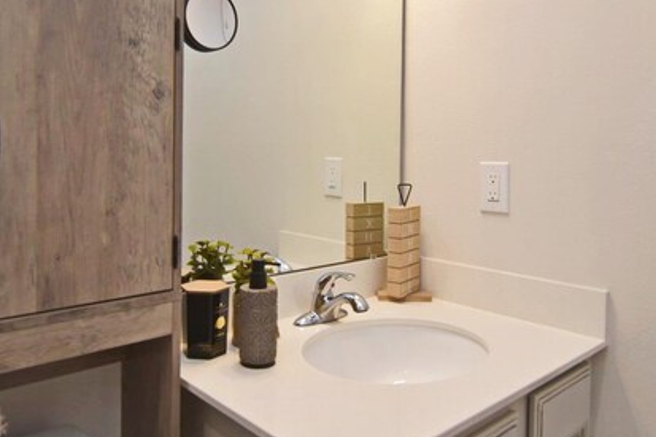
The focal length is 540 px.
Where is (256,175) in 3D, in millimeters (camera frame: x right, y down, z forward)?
(-186, -113, 1380)

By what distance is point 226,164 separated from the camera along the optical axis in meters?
1.30

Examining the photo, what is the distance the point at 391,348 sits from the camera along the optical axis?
140 centimetres

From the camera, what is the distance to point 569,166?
4.33 feet

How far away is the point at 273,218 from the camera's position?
1.43 m

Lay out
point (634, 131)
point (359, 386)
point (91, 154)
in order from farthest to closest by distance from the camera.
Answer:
point (634, 131), point (359, 386), point (91, 154)

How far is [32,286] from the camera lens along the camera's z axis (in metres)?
0.81

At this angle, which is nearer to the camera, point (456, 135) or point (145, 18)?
point (145, 18)

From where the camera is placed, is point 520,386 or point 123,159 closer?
point 123,159

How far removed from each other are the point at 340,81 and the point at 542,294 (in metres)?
0.80

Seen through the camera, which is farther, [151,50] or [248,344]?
[248,344]

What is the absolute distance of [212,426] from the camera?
1068 millimetres

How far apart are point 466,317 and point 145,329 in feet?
2.78

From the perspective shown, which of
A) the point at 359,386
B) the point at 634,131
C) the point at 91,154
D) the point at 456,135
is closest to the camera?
the point at 91,154

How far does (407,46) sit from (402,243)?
613 millimetres

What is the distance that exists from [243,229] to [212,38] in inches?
18.6

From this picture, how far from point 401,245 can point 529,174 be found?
0.39m

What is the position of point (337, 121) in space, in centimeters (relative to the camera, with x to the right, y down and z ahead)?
(3, -29, 157)

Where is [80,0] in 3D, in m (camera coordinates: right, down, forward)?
(-0.39, -0.34, 0.81)

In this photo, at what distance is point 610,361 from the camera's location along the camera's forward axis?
51.6 inches

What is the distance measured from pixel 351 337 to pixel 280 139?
55 centimetres

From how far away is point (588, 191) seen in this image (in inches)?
51.0

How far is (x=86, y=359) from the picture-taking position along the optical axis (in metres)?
1.12
